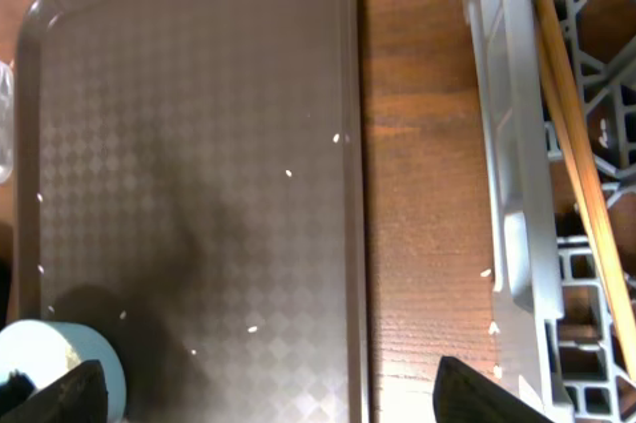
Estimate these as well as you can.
To be in line with the brown serving tray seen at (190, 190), the fingertips should slide 2.5 in to the left.
Ignoring sideways offset, the brown serving tray is ahead of the fingertips along the gripper's axis by 9.2 in.
